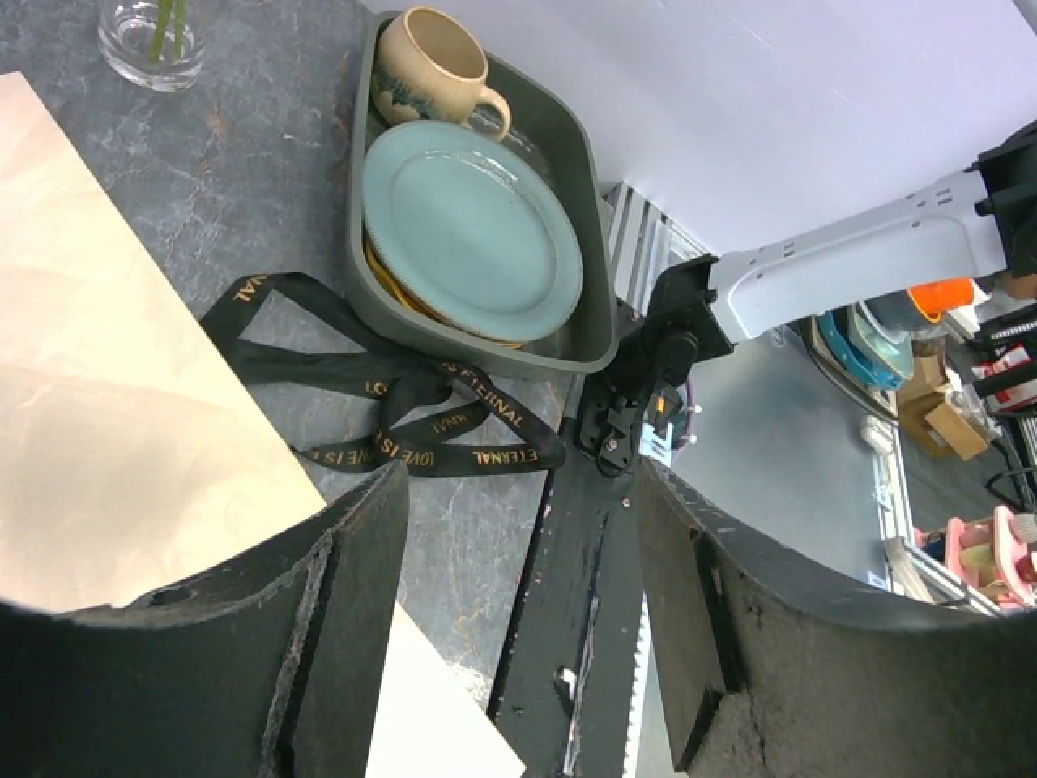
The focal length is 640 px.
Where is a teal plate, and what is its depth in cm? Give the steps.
Position in the image: (465, 226)
Edges: (377, 138), (562, 323)
Size in the image = sqrt((562 - 377)**2 + (323 - 138)**2) = 262 px
Actual size ~ 21.7 cm
Distance from the camera = focal length * actual size / size in the image = 640 * 21.7 / 262 = 53.0 cm
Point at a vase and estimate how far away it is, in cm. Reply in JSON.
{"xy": [149, 39], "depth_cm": 46.0}
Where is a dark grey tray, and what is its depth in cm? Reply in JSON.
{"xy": [548, 138], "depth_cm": 70.7}
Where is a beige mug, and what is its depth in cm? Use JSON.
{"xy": [430, 64], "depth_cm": 53.7}
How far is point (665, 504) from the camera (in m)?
0.116
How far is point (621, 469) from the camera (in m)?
0.584
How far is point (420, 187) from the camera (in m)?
0.545
